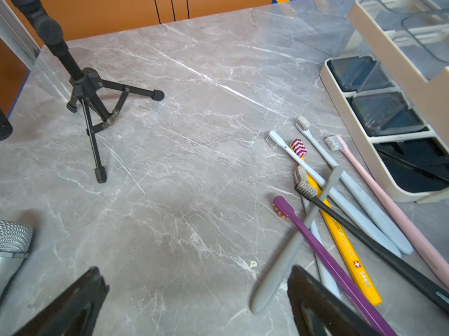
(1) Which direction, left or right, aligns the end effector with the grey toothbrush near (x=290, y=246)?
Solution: right
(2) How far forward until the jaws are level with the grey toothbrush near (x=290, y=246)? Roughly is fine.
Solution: approximately 9 cm
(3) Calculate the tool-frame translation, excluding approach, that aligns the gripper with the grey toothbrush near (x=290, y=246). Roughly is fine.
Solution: 10 cm right; 8 cm down
